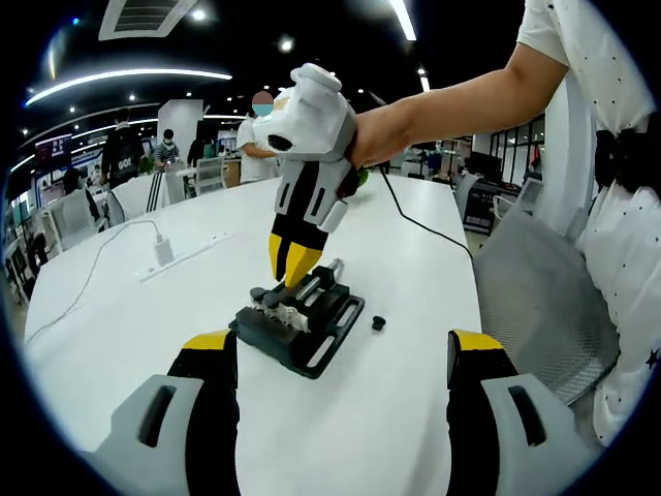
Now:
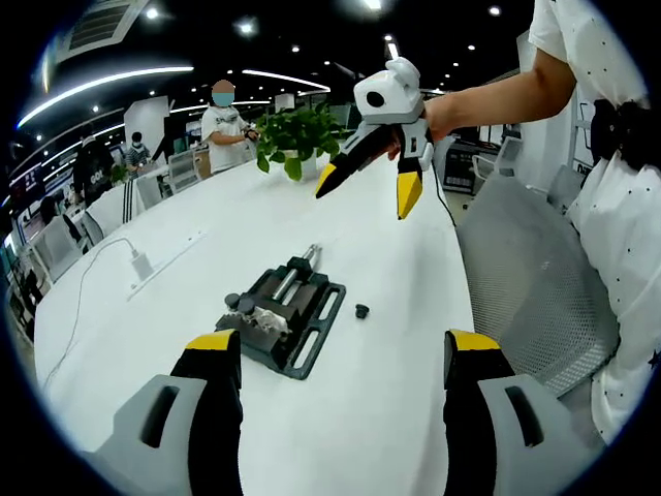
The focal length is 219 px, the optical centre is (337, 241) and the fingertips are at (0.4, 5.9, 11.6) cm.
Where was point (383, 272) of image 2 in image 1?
[401, 291]
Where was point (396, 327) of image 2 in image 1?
[409, 340]
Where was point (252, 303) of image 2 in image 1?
[276, 299]
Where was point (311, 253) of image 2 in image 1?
[336, 265]
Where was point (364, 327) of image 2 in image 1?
[379, 338]
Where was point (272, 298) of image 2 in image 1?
[295, 298]
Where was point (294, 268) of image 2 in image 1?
[319, 276]
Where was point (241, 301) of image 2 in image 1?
[265, 295]
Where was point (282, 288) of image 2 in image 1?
[305, 292]
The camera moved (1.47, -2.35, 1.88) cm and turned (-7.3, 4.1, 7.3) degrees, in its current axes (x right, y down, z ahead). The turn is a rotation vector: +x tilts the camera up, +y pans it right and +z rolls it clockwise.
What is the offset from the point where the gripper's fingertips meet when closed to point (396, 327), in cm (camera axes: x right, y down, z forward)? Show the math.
Same point in image 1: (409, 340)
Lens distortion: too large to triangulate
Depth ≈ 25.0 cm
Right of the camera ≈ 7.2 cm
Down from the camera ≈ 10.6 cm
Offset = (right, down, depth) − fingertips = (7.2, 10.6, 25.0) − (0.4, 5.9, 11.6) = (6.8, 4.7, 13.4) cm
Would closing now pinch that exact spot? no
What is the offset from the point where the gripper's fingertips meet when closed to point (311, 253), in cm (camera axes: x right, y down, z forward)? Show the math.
Same point in image 1: (336, 265)
Lens distortion: small
Corrected for the turn = (336, 265) rotated by (7.3, -4.1, -7.3) degrees = (322, 238)
Parallax in y = 238 − 253 = -15 px
Pixels from centre = 238 − 241 = -3 px
Depth = (focal length × move down − pixels from centre × move ahead) ÷ parallax = (219 × (-2.35) − (-3) × 1.88) ÷ (-15) = (-514.65 − (-5.64)) ÷ (-15) = -509.01 ÷ (-15) = 33.9 cm
Right of the camera = (x − centre x) × depth ÷ focal length = (311 − 337) × 33.9 ÷ 219 = -4.0 cm
Down from the camera = (y − centre y) × depth ÷ focal length = (253 − 241) × 33.9 ÷ 219 = 1.9 cm
Offset = (right, down, depth) − fingertips = (-4.0, 1.9, 33.9) − (0.4, 5.9, 11.6) = (-4.4, -4.0, 22.3) cm
Would closing now pinch that exact spot? no
